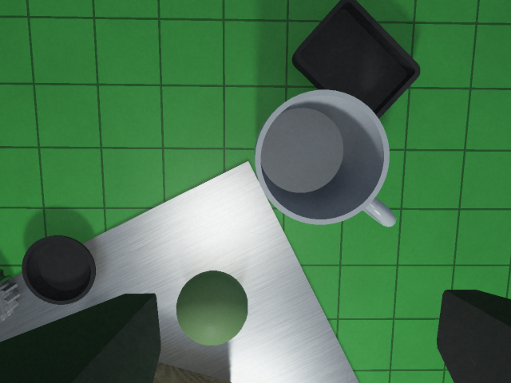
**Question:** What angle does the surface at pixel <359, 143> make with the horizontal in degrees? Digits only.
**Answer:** 89

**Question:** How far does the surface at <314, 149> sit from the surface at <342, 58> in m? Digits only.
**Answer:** 0.07

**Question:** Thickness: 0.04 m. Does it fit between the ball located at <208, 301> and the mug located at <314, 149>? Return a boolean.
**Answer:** true

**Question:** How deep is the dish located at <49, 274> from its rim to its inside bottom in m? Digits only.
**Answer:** 0.01

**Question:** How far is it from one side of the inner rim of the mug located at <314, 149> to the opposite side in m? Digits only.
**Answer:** 0.07

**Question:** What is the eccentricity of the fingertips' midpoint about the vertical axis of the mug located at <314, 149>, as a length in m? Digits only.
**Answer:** 0.04

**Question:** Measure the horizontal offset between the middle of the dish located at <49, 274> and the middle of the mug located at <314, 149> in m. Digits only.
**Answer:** 0.22

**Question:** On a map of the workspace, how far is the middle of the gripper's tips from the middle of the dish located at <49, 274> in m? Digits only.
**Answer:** 0.18

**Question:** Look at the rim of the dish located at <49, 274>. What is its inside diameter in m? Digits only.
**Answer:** 0.05

